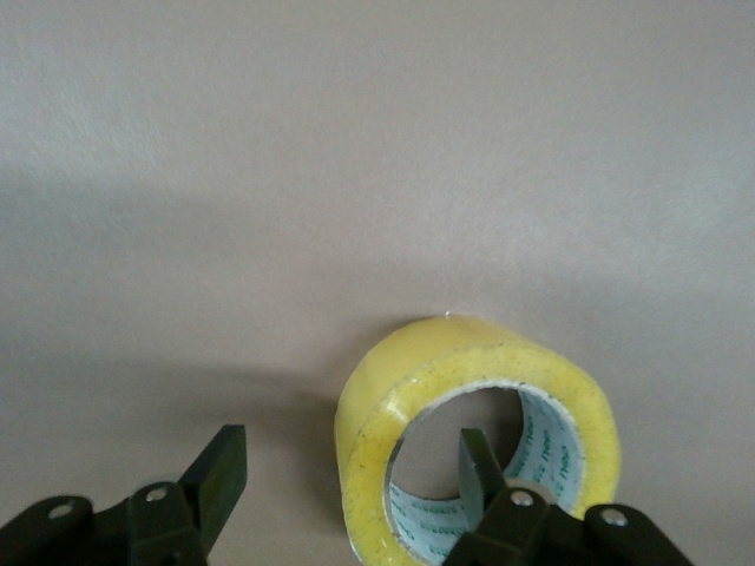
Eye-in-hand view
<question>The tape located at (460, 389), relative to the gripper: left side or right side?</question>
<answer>Right</answer>
